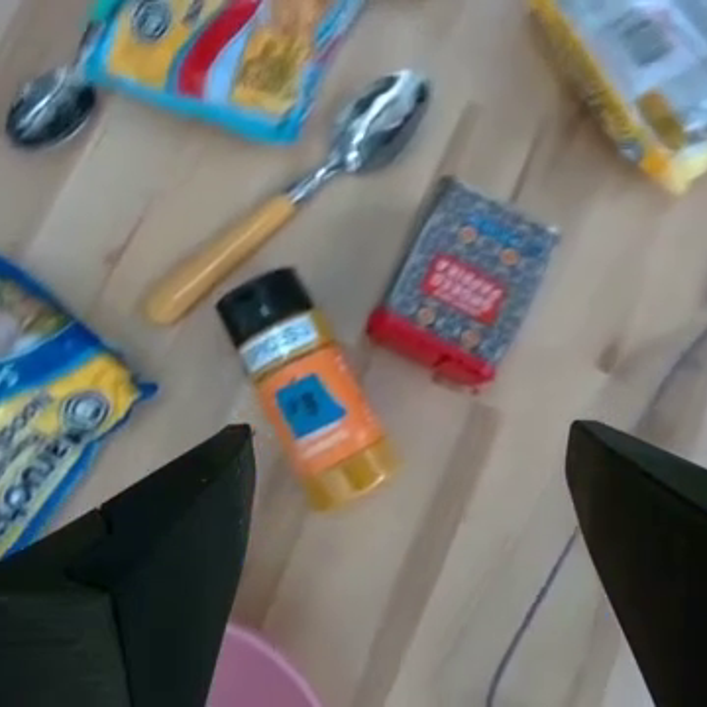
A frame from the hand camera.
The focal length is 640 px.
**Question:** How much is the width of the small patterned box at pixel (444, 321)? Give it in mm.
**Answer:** 62

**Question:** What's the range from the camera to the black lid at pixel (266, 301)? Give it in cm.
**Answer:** 29.4

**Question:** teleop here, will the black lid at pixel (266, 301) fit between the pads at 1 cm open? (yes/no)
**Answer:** No.

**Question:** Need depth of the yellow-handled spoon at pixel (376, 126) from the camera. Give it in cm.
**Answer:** 33.6

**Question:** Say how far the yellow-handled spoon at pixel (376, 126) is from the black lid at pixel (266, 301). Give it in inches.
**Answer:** 4.6

